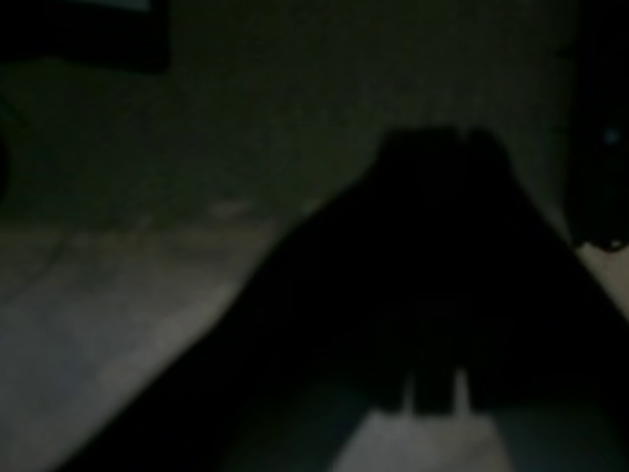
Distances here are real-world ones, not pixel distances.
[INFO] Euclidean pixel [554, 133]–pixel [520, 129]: 3 cm.
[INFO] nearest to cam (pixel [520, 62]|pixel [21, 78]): Pixel [520, 62].
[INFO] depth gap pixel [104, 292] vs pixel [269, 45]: 21 cm.
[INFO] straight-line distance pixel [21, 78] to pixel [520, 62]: 45 cm.
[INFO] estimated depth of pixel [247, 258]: 74 cm.
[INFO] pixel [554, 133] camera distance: 59 cm.
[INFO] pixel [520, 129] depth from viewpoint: 60 cm.
